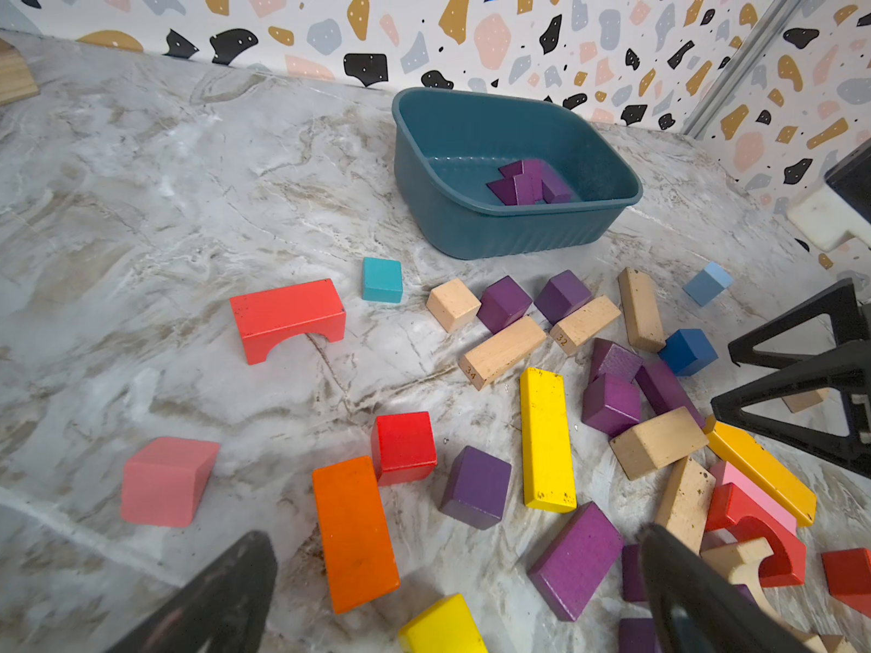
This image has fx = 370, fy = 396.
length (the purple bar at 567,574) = 5.7 cm
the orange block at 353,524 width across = 2.9 cm
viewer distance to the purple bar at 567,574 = 19.8 cm
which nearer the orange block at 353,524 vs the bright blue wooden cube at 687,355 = the orange block
